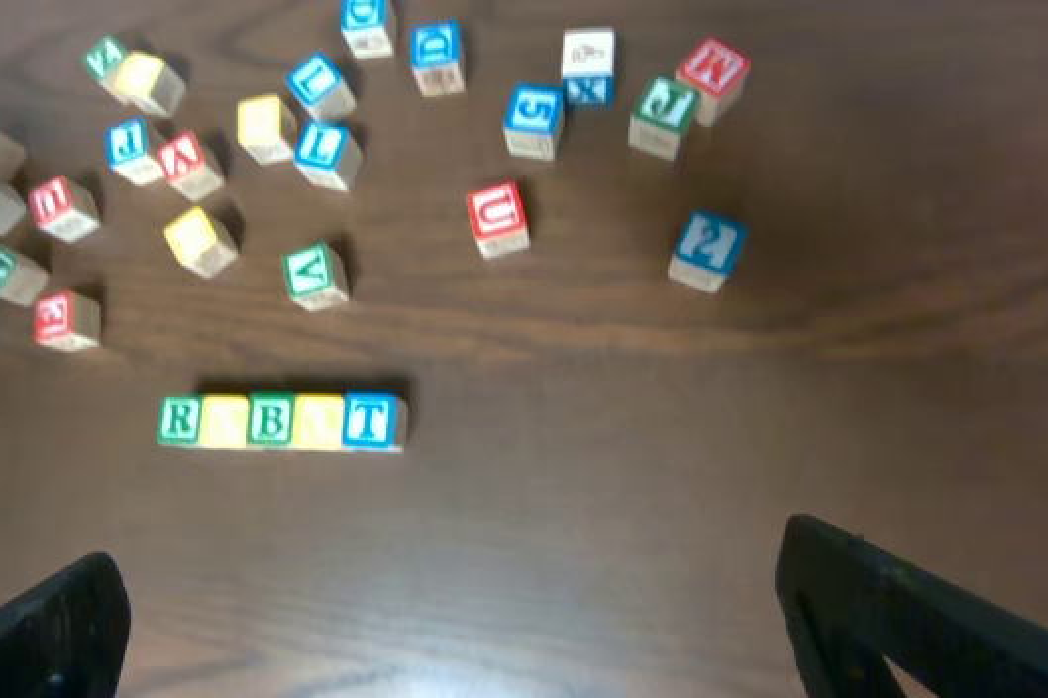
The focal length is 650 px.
The arm must reach the green-edged block at (666, 108), starting from the yellow block at (319, 407); which direction across the image is that, left or right? Answer: Right
Measured horizontally, which is nearer the left border of the photo: the green-edged block at (666, 108) or the yellow block at (319, 407)? Answer: The yellow block
If the arm on the image's right takes whichever of the two is further right, which does it take, the blue block at (710, 244) or the green block at (270, 423)? Answer: The blue block
Answer true or false: the blue block at (710, 244) is to the right of the green block at (270, 423). Answer: True
